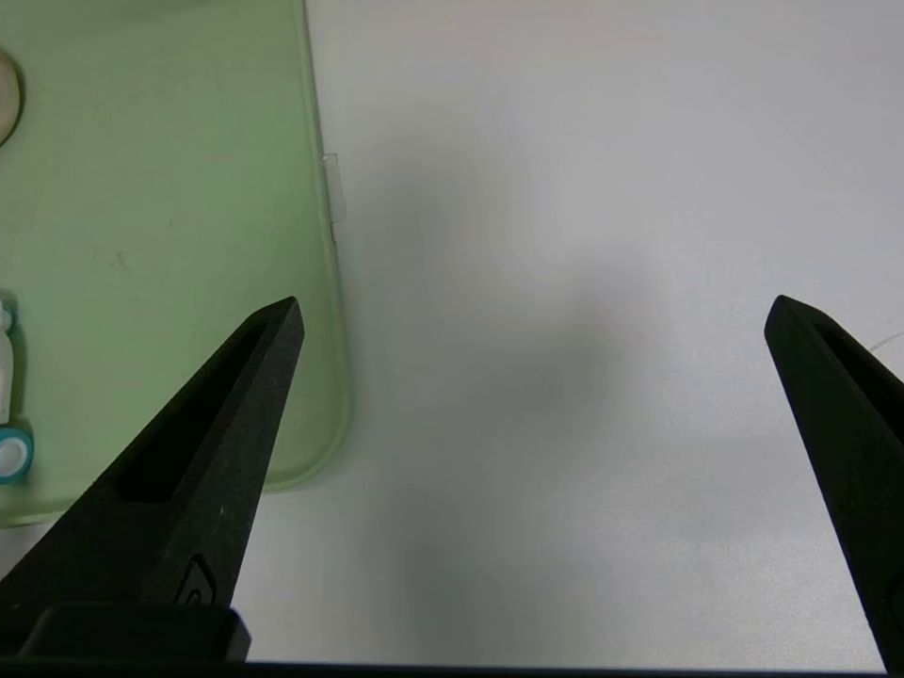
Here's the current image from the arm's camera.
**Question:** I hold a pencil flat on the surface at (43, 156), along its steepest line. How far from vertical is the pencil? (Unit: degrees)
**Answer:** 89°

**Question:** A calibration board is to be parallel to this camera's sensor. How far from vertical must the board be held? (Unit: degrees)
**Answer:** 75°

